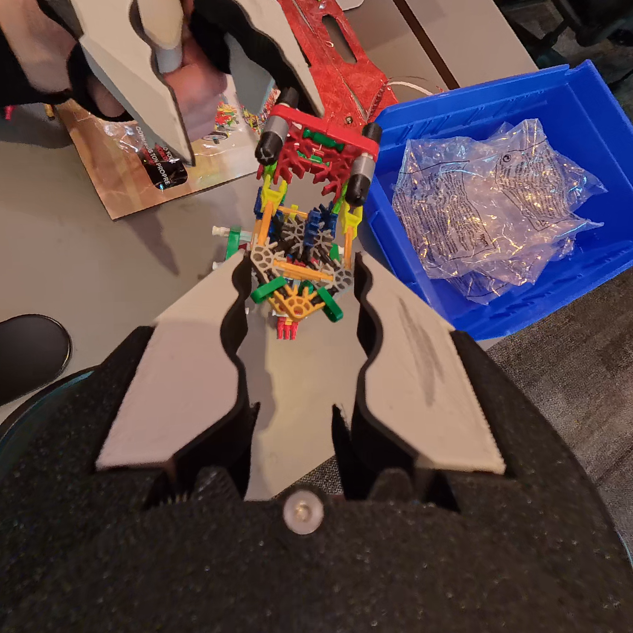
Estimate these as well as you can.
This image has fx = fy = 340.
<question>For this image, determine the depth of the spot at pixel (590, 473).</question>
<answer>It's about 127.6 cm away.</answer>
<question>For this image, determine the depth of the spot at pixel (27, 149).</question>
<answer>It's about 29.4 cm away.</answer>
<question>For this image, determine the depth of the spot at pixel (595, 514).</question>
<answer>It's about 5.9 cm away.</answer>
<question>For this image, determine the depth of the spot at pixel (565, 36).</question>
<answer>It's about 163.6 cm away.</answer>
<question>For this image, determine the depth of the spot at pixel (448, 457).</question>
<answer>It's about 6.6 cm away.</answer>
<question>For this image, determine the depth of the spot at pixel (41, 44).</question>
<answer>It's about 21.1 cm away.</answer>
